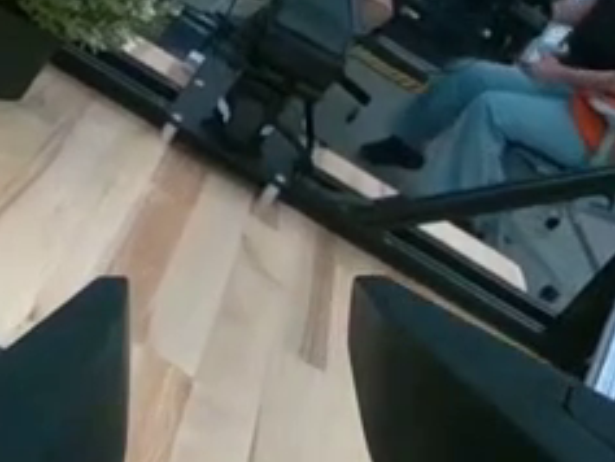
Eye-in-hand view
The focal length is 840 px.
the surface at (169, 341) depth (from camera) (mm): 524
nearer item, the surface at (55, 115) vs the surface at (180, 60): surface at (55, 115)
the surface at (188, 258) depth (mm): 612
the surface at (291, 346) distance from viewpoint (mm): 601
line length the surface at (169, 341) to the surface at (291, 346) (mm): 107
less depth (the surface at (185, 115) vs the surface at (198, 55)): surface at (185, 115)
